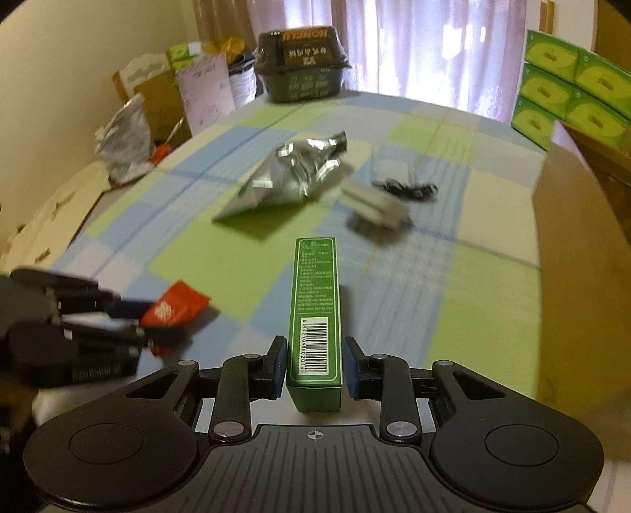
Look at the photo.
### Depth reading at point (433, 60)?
By my estimate, point (433, 60) is 42.2in from the camera.

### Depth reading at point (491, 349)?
By my estimate, point (491, 349) is 8.1in from the camera.

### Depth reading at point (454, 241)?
By my estimate, point (454, 241) is 11.3in from the camera.

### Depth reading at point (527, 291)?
By my estimate, point (527, 291) is 9.3in from the camera.

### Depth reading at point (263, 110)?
By my estimate, point (263, 110) is 22.1in from the camera.

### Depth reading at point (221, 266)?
By my estimate, point (221, 266) is 11.2in from the camera.

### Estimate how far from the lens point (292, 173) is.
Point (292, 173) sits 12.9in from the camera.

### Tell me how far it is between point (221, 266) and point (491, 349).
The 3D distance between point (221, 266) and point (491, 349) comes to 10.2in.

